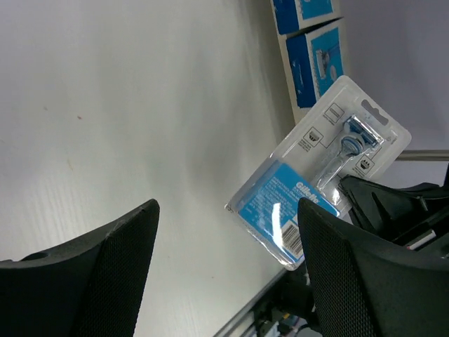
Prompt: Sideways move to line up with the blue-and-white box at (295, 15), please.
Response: 9.7 centimeters right

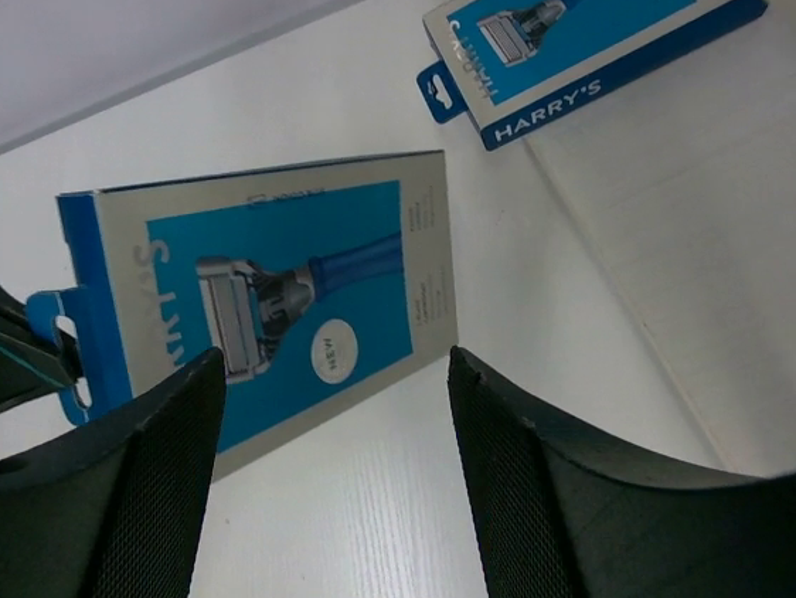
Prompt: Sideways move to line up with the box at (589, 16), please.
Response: 16.7 centimeters right

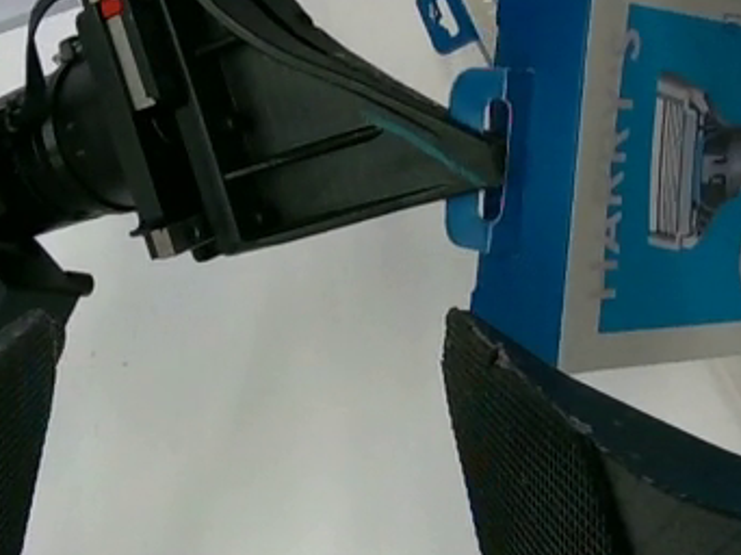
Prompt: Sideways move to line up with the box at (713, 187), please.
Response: 13.3 centimeters right

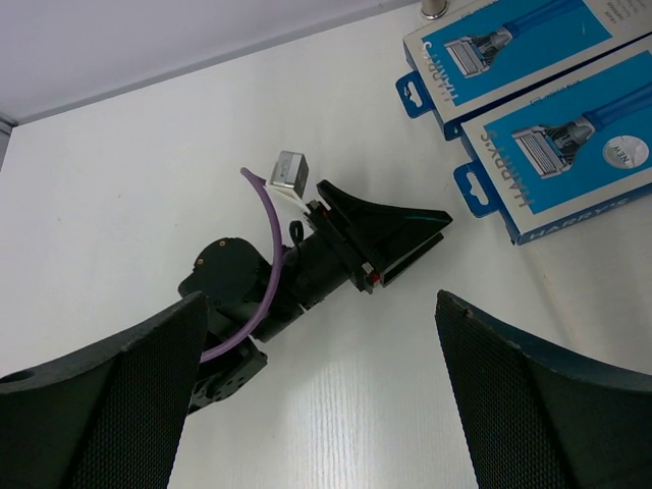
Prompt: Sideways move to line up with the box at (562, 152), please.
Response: 19.1 centimeters right

